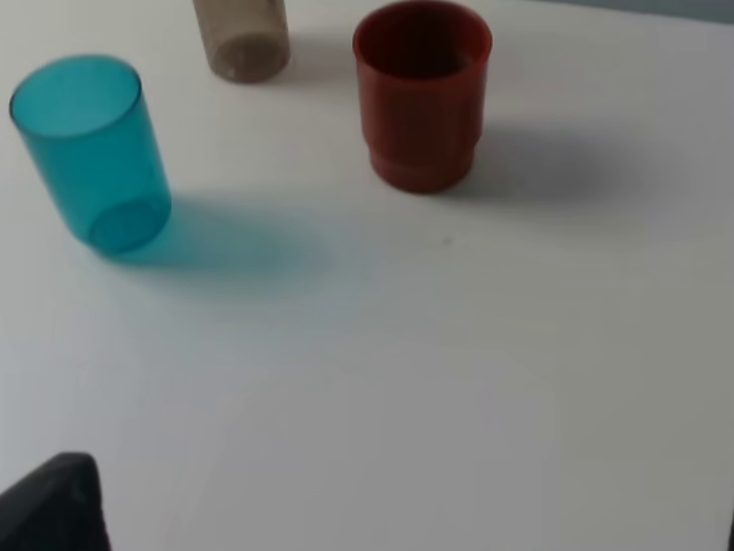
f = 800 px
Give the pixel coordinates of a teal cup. x=91, y=152
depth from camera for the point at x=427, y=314 That's 45.5cm.
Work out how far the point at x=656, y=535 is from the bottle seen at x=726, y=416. There isn't a bottle in this view.
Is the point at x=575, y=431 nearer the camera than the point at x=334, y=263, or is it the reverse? It looks like the point at x=575, y=431 is nearer.
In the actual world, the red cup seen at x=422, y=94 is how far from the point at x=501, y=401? Straight line: 17.5cm.
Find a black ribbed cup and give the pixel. I can't find the black ribbed cup in this picture.
